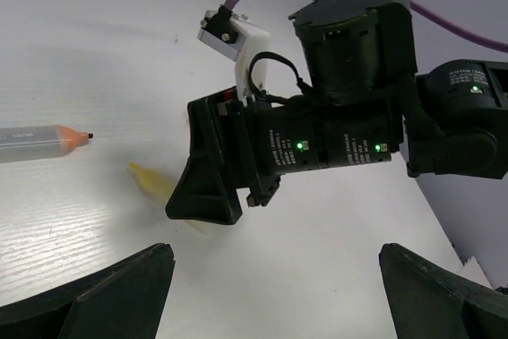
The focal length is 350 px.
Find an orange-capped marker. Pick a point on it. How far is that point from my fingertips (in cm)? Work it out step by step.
Where the fingertips would meet: pixel (275, 249), depth ≈ 14.9 cm
Orange-capped marker: pixel (50, 141), depth ≈ 28.7 cm
Ahead = object depth − fingertip depth = 28.7 − 14.9 = 13.8 cm
Right of the fingertips ≈ -19.2 cm
Down from the fingertips ≈ -7.4 cm
Total distance = √(ahead² + right² + down²) = √(13.8² + (-19.2)² + (-7.4)²) = 24.8 cm
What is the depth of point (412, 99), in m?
0.224
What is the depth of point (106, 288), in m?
0.098
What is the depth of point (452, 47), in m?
0.706
